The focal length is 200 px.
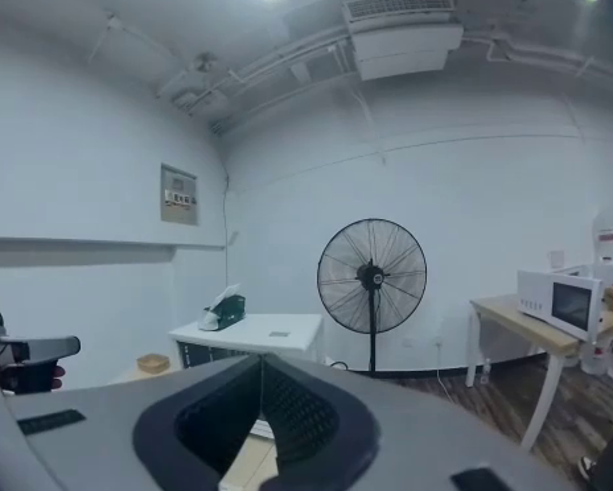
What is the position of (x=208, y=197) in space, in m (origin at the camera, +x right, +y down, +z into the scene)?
(-1.085, -0.563, 2.041)

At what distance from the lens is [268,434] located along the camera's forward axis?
14.42 inches

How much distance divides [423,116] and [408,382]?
2478 millimetres

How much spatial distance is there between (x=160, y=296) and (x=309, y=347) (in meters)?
1.658

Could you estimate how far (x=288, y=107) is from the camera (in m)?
2.157

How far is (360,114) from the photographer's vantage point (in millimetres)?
1922

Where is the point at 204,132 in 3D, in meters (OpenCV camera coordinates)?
(-1.208, -1.443, 2.109)

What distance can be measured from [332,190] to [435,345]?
1723 mm

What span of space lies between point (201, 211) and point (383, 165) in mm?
1879

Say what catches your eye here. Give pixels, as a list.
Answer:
- oven (571, 302)

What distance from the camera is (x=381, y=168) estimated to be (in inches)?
72.74

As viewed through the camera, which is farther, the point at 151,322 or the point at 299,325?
the point at 151,322

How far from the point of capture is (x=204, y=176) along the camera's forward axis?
201.7cm

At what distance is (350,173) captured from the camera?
6.344ft

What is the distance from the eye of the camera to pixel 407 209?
175.4cm

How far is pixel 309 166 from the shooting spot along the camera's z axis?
2.062 m

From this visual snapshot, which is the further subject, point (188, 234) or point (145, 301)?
point (188, 234)

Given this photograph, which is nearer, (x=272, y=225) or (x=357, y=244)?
(x=357, y=244)
